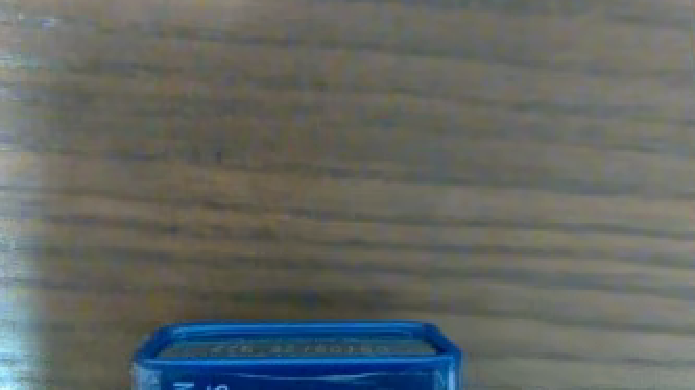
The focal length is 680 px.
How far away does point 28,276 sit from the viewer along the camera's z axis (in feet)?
0.32

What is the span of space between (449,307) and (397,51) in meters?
0.04

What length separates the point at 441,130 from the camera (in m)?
0.10

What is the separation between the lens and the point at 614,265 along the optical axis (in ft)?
0.36

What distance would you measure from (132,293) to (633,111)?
82 mm

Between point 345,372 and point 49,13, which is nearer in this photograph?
point 345,372

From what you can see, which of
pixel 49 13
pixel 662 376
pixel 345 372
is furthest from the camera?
pixel 662 376

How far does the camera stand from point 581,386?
112 mm

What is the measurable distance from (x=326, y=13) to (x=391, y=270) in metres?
0.04

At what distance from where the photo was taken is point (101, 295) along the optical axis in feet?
0.32

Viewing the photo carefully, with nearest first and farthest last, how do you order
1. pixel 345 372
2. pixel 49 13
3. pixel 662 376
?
1. pixel 345 372
2. pixel 49 13
3. pixel 662 376

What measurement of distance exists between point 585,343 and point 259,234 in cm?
5.5

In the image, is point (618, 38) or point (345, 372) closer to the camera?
point (345, 372)

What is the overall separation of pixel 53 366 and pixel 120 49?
4.8cm

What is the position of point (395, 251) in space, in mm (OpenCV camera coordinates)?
(7, 9, 105)

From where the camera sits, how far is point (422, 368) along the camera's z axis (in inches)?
2.96

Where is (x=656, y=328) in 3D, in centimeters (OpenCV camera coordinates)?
(5.0, 2.2, 11.3)

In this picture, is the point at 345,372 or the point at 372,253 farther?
the point at 372,253

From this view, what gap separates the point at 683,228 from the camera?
0.11 m

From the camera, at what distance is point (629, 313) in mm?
112

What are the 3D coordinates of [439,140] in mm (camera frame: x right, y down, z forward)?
(14, -8, 105)

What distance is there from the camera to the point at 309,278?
10.3 cm

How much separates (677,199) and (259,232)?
0.07 m
